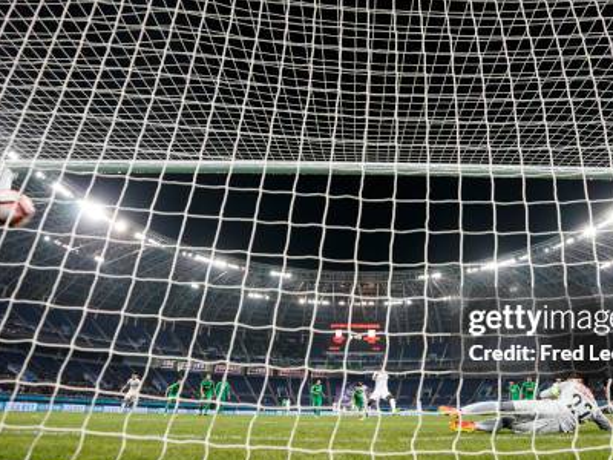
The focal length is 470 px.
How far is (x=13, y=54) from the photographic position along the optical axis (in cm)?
595

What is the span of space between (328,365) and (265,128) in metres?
24.9

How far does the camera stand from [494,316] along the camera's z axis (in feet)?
50.3

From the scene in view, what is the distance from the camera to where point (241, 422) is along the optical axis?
10.1 metres

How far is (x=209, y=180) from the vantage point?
17.0 meters

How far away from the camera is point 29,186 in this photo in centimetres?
1264

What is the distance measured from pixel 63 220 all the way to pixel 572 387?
20717 mm

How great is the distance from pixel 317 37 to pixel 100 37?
2440 mm

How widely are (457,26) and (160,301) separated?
2745 centimetres

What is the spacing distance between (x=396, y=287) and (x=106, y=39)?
24.3 meters

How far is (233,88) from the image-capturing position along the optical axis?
19.5 feet

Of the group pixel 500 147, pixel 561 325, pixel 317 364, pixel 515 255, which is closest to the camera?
pixel 500 147

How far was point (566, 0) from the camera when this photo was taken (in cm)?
451

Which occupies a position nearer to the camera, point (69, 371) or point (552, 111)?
point (552, 111)

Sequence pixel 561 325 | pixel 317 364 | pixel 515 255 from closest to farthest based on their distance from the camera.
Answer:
1. pixel 561 325
2. pixel 515 255
3. pixel 317 364

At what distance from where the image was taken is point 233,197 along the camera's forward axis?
783 inches

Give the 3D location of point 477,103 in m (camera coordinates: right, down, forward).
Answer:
(2.21, -1.63, 5.86)

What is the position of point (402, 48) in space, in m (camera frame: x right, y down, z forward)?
(1.08, -2.03, 5.18)

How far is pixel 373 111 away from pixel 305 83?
0.94 meters

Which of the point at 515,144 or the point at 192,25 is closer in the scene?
the point at 192,25

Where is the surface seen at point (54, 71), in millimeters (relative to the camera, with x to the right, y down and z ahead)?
(-2936, -1878, 6013)

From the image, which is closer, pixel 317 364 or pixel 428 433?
pixel 428 433

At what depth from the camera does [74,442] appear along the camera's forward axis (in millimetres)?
4966
